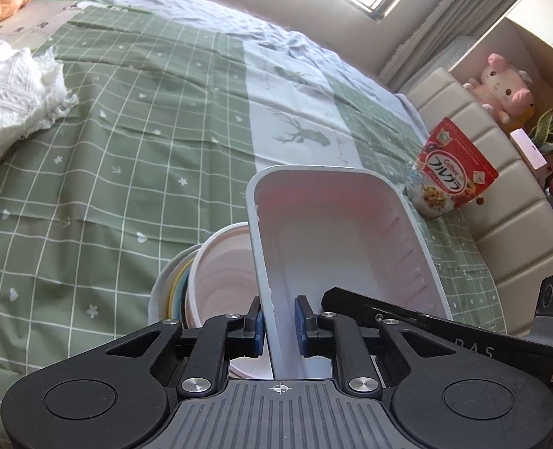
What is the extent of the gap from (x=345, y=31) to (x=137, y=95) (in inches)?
77.83

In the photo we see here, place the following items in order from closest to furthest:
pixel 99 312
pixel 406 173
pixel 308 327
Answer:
pixel 308 327, pixel 99 312, pixel 406 173

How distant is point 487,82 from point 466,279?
1.191 metres

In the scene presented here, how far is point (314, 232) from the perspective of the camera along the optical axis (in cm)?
19.3

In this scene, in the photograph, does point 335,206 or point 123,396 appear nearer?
point 123,396

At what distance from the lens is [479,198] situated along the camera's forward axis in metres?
0.833

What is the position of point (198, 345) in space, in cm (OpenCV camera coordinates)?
(-2.4, 3.7, 7.8)

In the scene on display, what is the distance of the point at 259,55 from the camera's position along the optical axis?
0.768 m

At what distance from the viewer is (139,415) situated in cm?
4.5

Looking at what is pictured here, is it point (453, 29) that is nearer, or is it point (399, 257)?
point (399, 257)

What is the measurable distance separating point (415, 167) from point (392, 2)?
71.01 inches

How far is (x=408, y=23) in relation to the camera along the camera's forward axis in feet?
5.305

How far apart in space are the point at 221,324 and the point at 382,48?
2.424m

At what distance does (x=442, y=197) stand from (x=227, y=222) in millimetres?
605

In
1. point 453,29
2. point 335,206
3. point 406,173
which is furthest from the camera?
point 453,29

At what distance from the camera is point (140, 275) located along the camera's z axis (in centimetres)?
29.7

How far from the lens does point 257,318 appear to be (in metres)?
0.113

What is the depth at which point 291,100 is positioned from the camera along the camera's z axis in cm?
68.9

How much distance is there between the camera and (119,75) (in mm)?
440

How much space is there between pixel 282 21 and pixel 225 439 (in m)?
2.284

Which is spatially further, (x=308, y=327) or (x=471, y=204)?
(x=471, y=204)

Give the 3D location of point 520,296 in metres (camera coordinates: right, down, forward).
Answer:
(0.791, 0.225, 0.646)

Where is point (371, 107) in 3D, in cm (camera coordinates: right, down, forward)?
(36.3, -45.3, 99.0)
